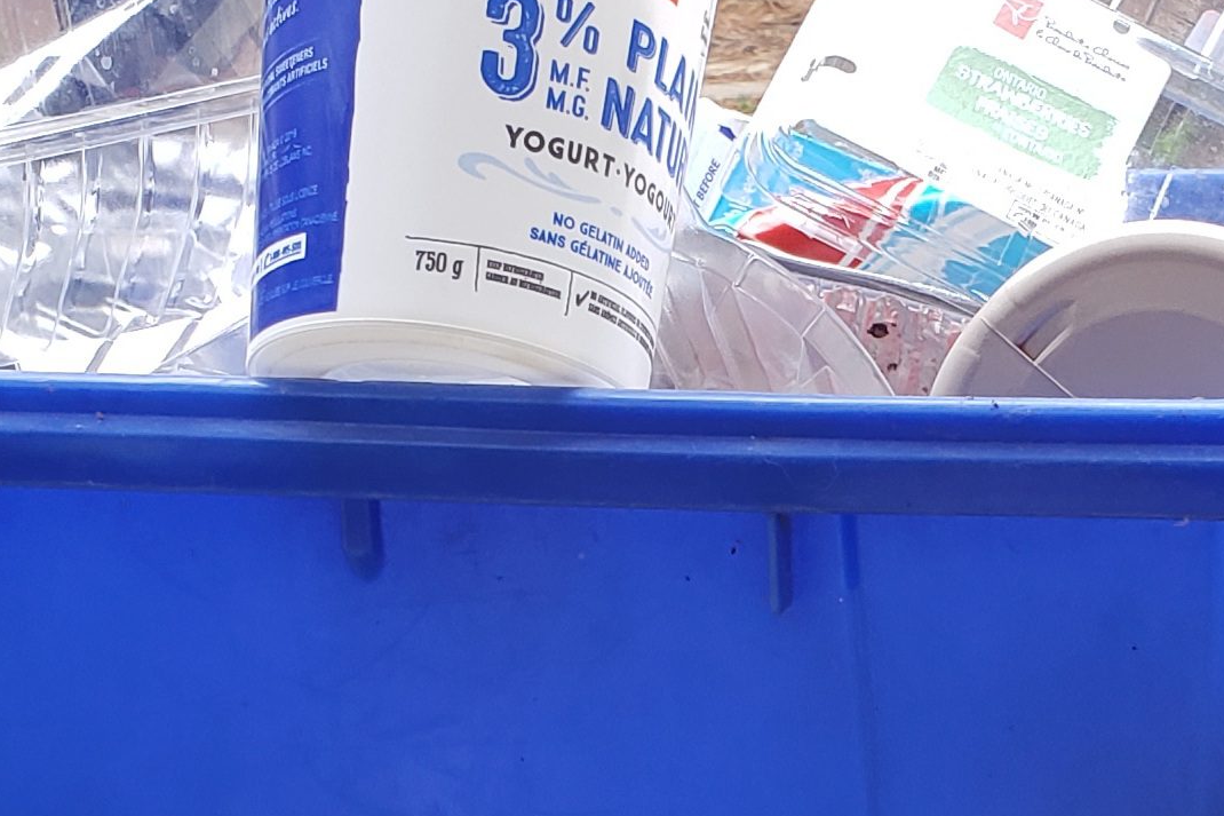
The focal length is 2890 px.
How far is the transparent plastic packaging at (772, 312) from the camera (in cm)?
156.5
